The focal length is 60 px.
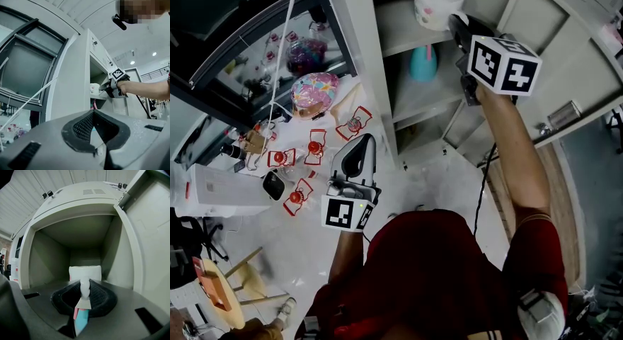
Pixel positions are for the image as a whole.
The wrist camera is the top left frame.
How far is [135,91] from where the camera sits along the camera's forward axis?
20.3 cm

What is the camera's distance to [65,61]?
539 millimetres

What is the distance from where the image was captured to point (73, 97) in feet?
0.789

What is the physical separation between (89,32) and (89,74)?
0.519 meters

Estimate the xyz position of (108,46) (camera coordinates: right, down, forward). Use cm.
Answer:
(78.9, -137.0, 166.1)

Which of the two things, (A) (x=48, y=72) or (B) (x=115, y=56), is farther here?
(B) (x=115, y=56)

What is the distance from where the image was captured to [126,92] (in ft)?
0.787

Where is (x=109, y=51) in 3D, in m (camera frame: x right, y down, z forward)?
(0.888, -1.236, 1.788)

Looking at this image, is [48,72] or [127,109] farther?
[48,72]

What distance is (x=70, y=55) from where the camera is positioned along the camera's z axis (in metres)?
0.472

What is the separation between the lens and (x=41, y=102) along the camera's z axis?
62.1 cm

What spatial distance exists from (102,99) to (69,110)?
0.811 ft

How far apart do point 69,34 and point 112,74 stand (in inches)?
60.90

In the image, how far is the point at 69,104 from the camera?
0.252 m

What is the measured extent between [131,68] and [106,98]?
0.335 metres

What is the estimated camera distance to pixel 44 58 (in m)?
0.837

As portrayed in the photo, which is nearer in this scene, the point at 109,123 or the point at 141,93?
the point at 109,123

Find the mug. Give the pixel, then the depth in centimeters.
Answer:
[94,89], 37.8 centimeters
